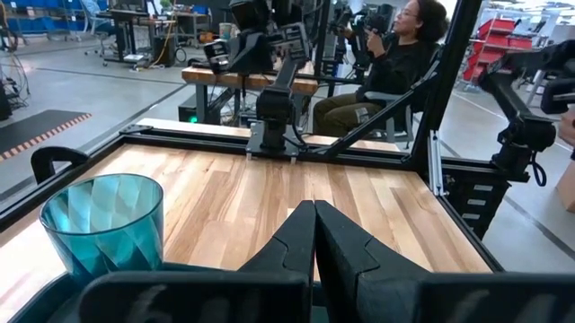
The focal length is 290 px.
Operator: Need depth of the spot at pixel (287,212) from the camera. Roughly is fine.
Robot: 0.54 m
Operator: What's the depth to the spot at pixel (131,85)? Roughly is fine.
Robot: 4.52 m
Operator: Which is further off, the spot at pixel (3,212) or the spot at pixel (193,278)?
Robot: the spot at pixel (3,212)
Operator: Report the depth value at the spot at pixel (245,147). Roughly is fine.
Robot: 0.72 m
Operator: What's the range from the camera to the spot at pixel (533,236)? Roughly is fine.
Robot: 2.12 m
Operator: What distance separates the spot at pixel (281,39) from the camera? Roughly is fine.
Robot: 0.47 m
